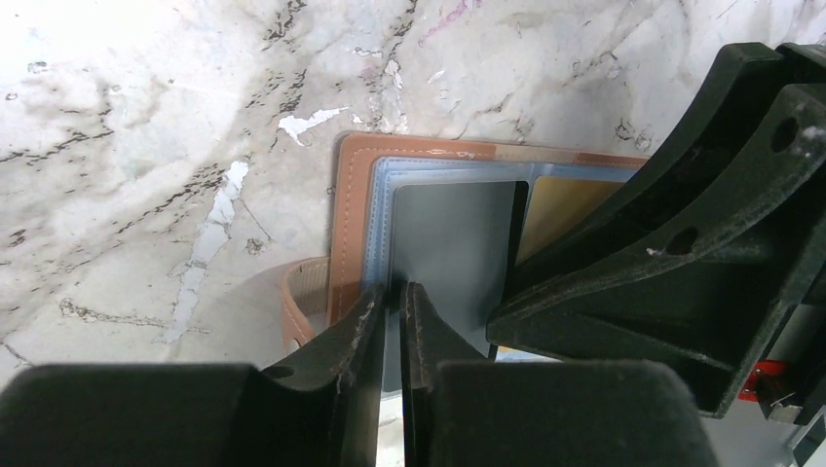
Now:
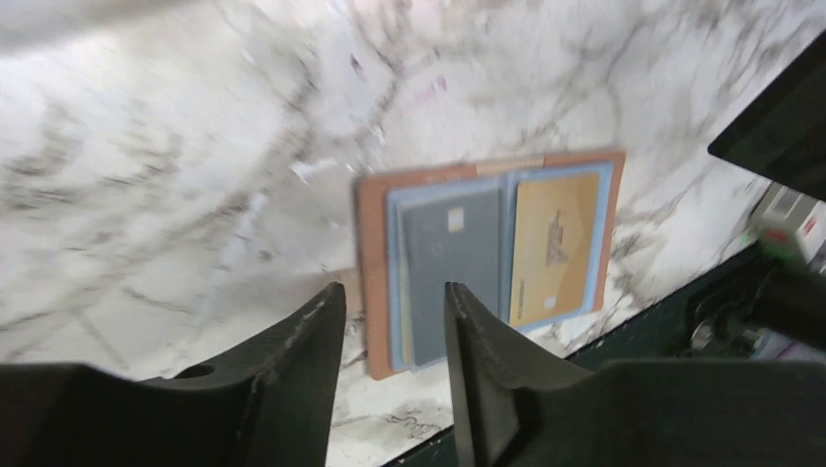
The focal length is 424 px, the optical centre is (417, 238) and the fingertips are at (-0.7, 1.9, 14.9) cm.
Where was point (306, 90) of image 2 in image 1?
[291, 10]
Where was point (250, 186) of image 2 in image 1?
[223, 151]
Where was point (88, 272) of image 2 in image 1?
[8, 287]
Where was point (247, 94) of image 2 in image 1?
[206, 18]
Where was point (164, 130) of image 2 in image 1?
[85, 76]
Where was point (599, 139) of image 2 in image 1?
[663, 72]
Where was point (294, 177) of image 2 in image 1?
[283, 136]
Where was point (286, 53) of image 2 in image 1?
out of view
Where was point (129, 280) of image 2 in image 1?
[67, 292]
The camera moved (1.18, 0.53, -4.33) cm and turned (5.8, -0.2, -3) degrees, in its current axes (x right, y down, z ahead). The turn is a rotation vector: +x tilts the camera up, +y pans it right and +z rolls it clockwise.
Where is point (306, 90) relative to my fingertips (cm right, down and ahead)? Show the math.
In image 1: (291, 10)
Lens distortion: small
Corrected for the turn = (291, 10) rotated by (-5.8, 0.2, 3) degrees = (309, 57)
Shift in y = 57 - 90 = -33 px
Pixels from centre = 57 - 238 = -181 px
Depth = (focal length * move down - pixels from centre * move ahead) / shift = (424 * 0.53 - (-181) * (-4.33)) / (-33) = (224.72 - 783.73) / (-33) = -559.01 / (-33) = 16.9 cm
Right of the camera = (x - centre x) * depth / focal length = (306 - 417) * 16.9 / 424 = -4.4 cm
Down from the camera = (y - centre y) * depth / focal length = (90 - 238) * 16.9 / 424 = -5.9 cm
Offset = (right, down, depth) - fingertips = (-4.4, -5.9, 16.9) - (-0.7, 1.9, 14.9) = (-3.7, -7.8, 2.0) cm
Between the fingers? no
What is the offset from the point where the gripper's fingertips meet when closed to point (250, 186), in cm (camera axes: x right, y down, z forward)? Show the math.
In image 1: (223, 151)
Lens distortion: small
Corrected for the turn = (223, 151) rotated by (-5.8, 0.2, 3) degrees = (232, 185)
Shift in x = 232 - 250 = -18 px
Pixels from centre = 232 - 417 = -185 px
Depth = (focal length * move right - pixels from centre * move ahead) / shift = (424 * 1.18 - (-185) * (-4.33)) / (-18) = (500.32 - 801.05) / (-18) = -300.73 / (-18) = 16.7 cm
Right of the camera = (x - centre x) * depth / focal length = (250 - 417) * 16.7 / 424 = -6.6 cm
Down from the camera = (y - centre y) * depth / focal length = (186 - 238) * 16.7 / 424 = -2.0 cm
Offset = (right, down, depth) - fingertips = (-6.6, -2.0, 16.7) - (-0.7, 1.9, 14.9) = (-5.9, -3.9, 1.8) cm
Between the fingers? no
